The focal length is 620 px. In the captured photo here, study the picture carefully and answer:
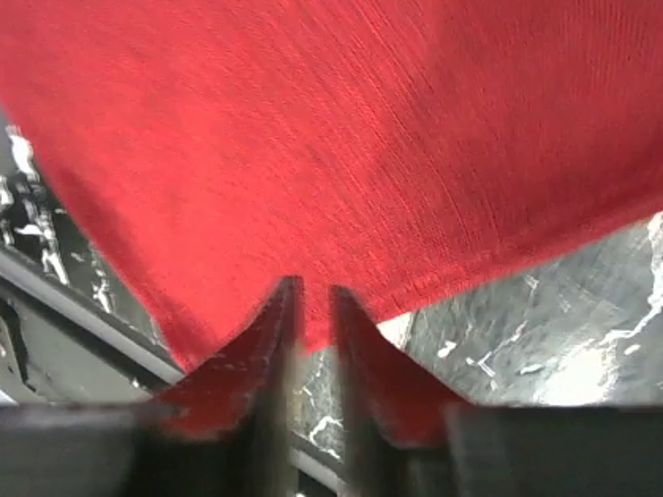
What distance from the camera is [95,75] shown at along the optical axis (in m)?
0.237

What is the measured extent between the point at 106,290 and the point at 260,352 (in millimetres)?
237

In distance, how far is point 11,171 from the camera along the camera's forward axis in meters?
0.310

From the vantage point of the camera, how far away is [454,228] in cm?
17.8

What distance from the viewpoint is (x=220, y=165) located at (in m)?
0.217

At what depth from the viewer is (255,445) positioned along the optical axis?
2.78 inches

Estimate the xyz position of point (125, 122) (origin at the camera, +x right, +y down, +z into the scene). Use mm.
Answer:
(-81, -49, 239)

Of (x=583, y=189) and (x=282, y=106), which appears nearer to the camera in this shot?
(x=583, y=189)

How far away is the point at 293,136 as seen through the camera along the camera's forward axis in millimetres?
194

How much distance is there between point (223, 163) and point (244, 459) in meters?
0.165

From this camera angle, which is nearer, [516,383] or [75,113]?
[516,383]

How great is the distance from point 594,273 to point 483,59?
2.52 inches

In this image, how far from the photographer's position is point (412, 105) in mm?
167

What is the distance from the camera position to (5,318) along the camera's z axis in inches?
15.18

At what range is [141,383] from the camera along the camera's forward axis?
0.328 m

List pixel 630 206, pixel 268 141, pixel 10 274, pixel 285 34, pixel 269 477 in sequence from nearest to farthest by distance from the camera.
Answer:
pixel 269 477 → pixel 630 206 → pixel 285 34 → pixel 268 141 → pixel 10 274

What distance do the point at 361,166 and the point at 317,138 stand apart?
1.7cm

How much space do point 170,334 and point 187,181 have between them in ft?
0.271

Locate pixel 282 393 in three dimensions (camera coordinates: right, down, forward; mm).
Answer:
(-8, 24, 106)

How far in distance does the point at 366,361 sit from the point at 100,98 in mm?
191

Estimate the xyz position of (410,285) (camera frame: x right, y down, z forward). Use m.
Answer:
(0.025, 0.012, 0.197)

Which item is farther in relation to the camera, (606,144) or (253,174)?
(253,174)

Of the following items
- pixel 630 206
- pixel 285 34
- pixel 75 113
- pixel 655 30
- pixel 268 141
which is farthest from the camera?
pixel 75 113
